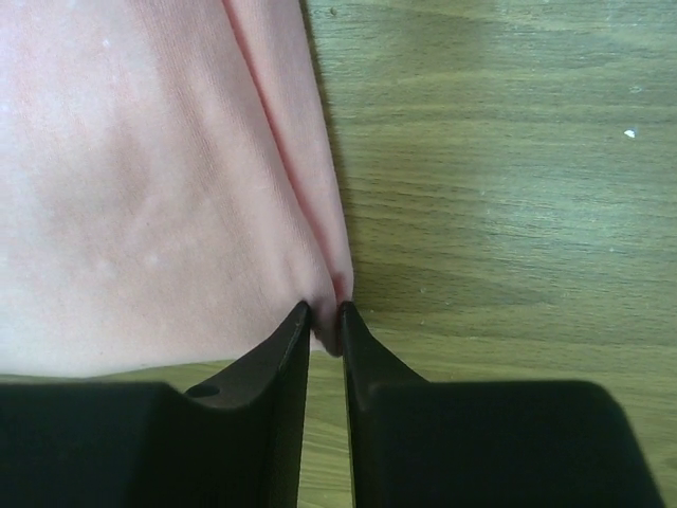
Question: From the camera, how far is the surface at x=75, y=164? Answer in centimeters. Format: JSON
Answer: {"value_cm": 13.3}

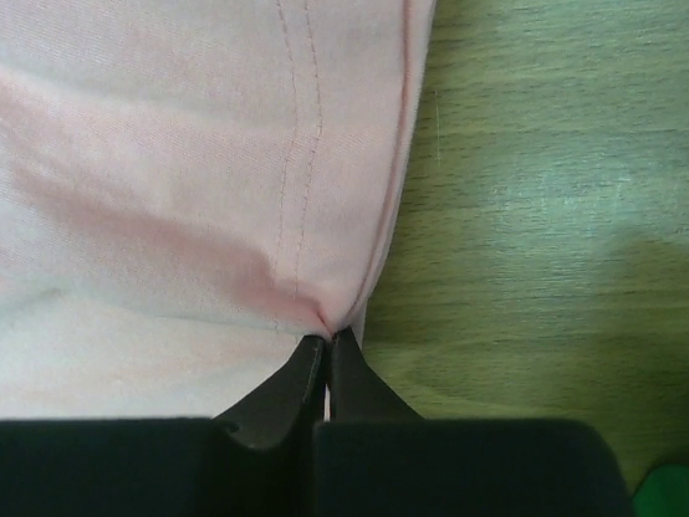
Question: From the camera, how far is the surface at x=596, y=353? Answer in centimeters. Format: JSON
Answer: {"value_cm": 14.3}

